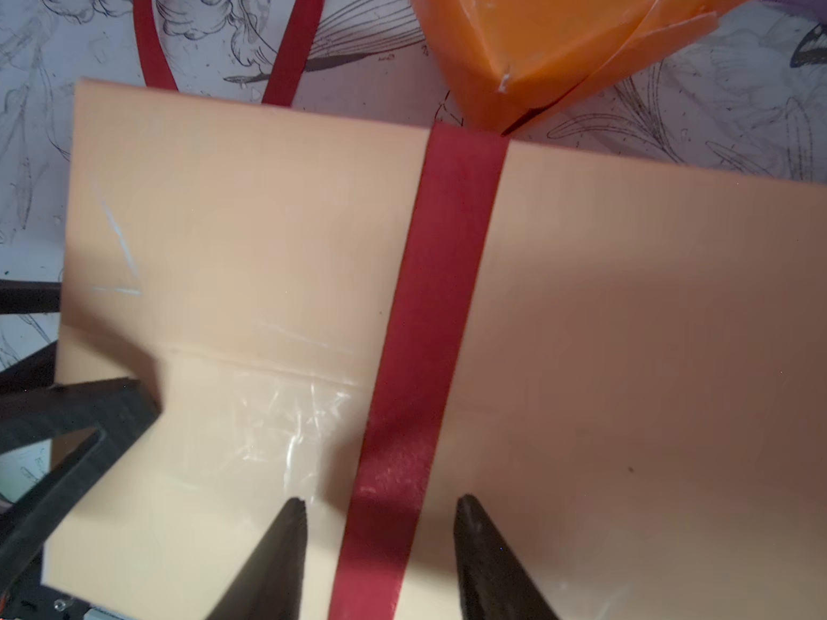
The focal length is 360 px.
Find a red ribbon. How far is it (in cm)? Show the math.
Location: (464, 159)
Endpoints: (376, 380), (447, 396)
Size in pixels = √((447 − 376)² + (396 − 380)²) = 73 px
True size ≈ 1.9 cm
Depth = focal length × true size ÷ size in pixels = 360 × 1.9 ÷ 73 = 9.4 cm
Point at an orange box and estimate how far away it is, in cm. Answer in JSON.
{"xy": [525, 56], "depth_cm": 14.0}
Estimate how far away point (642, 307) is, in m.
0.086
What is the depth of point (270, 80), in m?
0.233
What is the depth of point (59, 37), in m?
0.255
